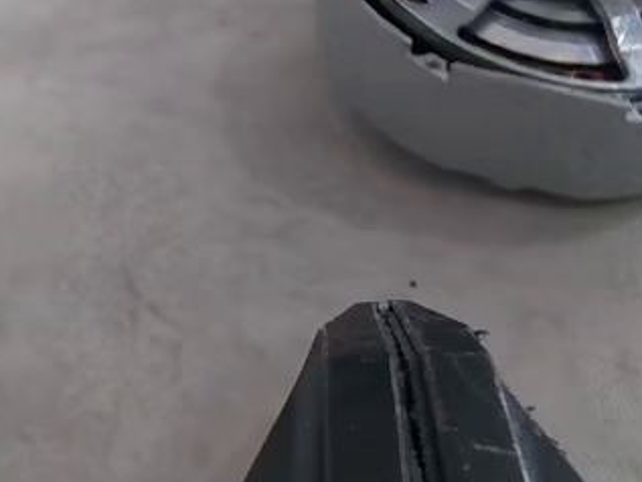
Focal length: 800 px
For the spot at (x=480, y=59) and the spot at (x=329, y=92), which is farther from the camera? -> the spot at (x=329, y=92)
Which has the larger distance to the camera, the spot at (x=472, y=199) or the spot at (x=543, y=343)? -> the spot at (x=472, y=199)
what depth is the spot at (x=45, y=323) at
Round it. Write numbers in words. -> twelve centimetres
How far from the camera would you say the spot at (x=434, y=148) is? Round it. Write numbers in words. -> fourteen centimetres
